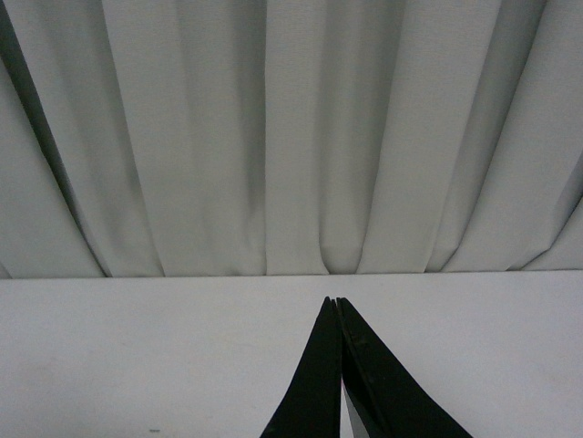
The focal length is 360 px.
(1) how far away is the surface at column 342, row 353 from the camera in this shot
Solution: Looks like 8 cm.
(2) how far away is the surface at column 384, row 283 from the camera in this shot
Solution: Looks like 50 cm.
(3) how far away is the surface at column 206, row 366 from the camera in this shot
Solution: Looks like 40 cm.
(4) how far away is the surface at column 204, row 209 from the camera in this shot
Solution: Looks like 42 cm.
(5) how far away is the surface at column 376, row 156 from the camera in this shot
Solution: Looks like 39 cm.
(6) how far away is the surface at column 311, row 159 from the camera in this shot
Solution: Looks like 37 cm.
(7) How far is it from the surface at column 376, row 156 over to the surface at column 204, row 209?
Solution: Close to 20 cm.
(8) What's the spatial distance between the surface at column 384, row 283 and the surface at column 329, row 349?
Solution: About 45 cm, straight-line.
